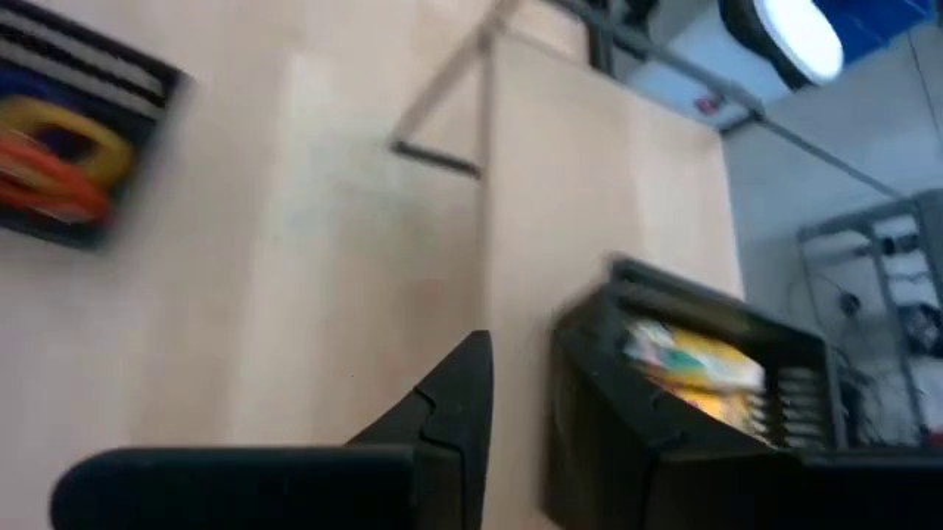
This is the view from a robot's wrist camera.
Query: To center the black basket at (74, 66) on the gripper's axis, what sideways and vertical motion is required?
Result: 23.6 centimeters to the left and 6.7 centimeters up
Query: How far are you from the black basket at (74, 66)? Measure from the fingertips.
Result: 31.2 centimeters
